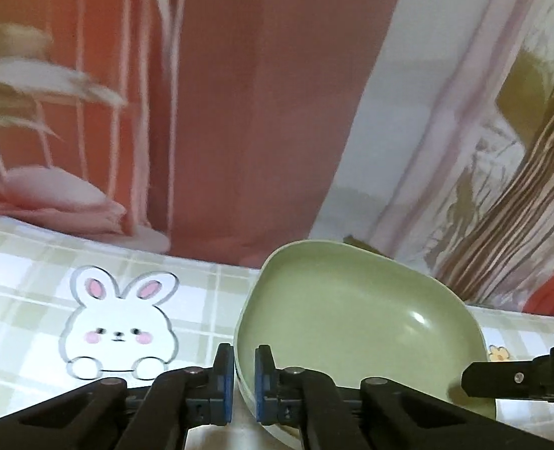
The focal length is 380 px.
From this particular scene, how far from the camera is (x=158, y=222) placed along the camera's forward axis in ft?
0.814

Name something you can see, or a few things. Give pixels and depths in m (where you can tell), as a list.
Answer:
- pale green plate [354, 321]
- checked tablecloth [12, 326]: 0.170 m

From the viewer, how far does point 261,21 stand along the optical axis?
0.554 feet

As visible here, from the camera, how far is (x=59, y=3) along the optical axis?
0.143 meters

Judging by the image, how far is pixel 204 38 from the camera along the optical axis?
172 millimetres

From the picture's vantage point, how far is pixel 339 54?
0.183 m

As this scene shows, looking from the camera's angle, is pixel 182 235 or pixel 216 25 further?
pixel 182 235

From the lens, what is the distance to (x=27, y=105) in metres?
0.178

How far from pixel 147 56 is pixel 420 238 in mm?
224

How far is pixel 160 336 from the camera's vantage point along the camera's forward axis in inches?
7.64

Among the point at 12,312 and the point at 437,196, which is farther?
the point at 437,196

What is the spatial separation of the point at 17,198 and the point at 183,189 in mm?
123

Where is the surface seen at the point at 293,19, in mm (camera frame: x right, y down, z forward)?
(10, -103, 169)

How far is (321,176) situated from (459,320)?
129 millimetres

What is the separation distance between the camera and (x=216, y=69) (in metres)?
0.184

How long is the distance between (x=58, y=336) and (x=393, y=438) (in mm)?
181

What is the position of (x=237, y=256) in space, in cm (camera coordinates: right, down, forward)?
(-2.9, 2.3, 27.5)
